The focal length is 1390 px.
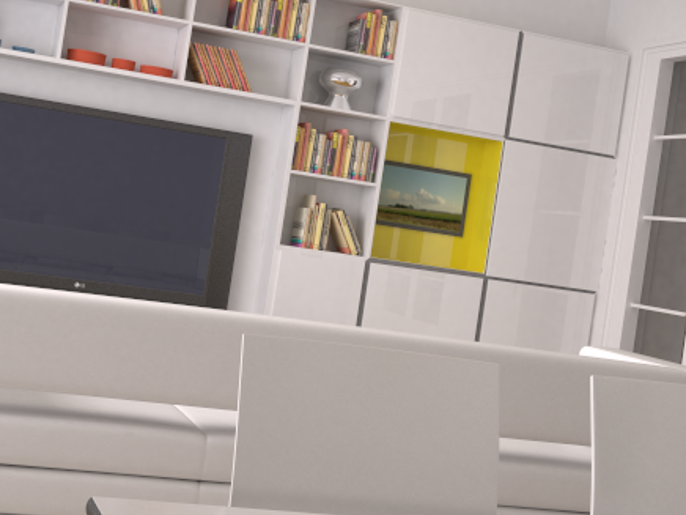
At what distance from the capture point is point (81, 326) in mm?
3759

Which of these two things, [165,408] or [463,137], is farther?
[463,137]

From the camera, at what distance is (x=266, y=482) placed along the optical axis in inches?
91.2

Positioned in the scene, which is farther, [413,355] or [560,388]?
[560,388]

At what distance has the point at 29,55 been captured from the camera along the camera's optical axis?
7.40 m

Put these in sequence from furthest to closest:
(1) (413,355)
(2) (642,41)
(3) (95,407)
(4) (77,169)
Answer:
(2) (642,41)
(4) (77,169)
(3) (95,407)
(1) (413,355)

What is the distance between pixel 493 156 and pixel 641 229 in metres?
0.98

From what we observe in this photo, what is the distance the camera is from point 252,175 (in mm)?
8078

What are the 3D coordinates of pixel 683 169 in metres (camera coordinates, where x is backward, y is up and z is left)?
(-8.40, 0.54, -2.07)

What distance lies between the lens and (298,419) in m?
2.37

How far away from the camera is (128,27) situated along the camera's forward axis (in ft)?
25.7

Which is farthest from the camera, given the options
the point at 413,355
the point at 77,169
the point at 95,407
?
the point at 77,169

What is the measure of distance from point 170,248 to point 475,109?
194 centimetres

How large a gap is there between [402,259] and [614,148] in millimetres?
1461

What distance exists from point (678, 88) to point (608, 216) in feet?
2.90

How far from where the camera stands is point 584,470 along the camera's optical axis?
425 cm

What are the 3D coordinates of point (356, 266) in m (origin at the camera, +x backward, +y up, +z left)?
(-7.98, -0.05, -0.08)

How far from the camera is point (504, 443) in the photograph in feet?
14.8

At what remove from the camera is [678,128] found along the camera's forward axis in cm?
837

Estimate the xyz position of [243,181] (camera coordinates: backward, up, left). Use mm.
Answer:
(-7984, 432, 568)

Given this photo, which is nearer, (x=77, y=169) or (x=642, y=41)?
(x=77, y=169)

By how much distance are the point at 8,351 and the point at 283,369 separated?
5.05 feet

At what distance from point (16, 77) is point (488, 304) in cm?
298
